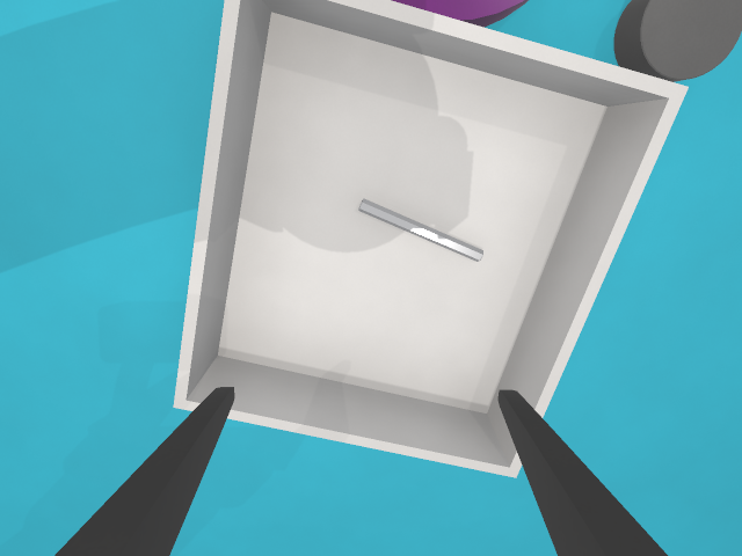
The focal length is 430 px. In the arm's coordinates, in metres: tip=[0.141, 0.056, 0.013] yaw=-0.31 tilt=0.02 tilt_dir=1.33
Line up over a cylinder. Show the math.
Cylinder: at (676, 36)
Spot straight below the gripper: (368, 271)
Gap right in the picture ≈ 0.122 m
Gap up in the picture ≈ 0.106 m
Picture right, in the arm's axes = (cos(yaw), sin(yaw)) = (cos(-0.31), sin(-0.31)) = (0.952, -0.305)
Picture up, in the arm's axes = (-sin(yaw), cos(yaw)) = (0.305, 0.952)
Move = gap right · picture right + gap up · picture up = 0.122 · (0.952, -0.305) + 0.106 · (0.305, 0.952) = (0.148, 0.064) m
New position = tip + move = (0.141, 0.056) + (0.148, 0.064) = (0.289, 0.120) m
Distance to move = √(0.148² + 0.064²) = 0.161 m
Already lined up (within 0.02 m)? 0.161 ≥ 0.02, so no
